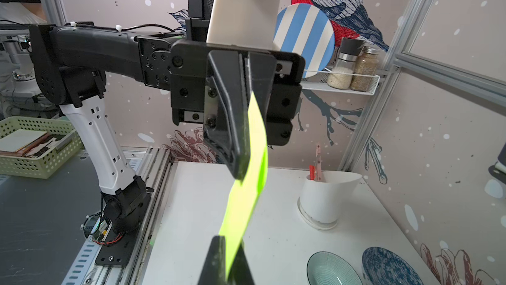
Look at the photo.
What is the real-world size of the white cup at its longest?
16.4 centimeters

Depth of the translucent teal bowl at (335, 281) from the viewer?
45.7 centimeters

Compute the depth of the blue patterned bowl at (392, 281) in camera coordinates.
48.1 centimeters

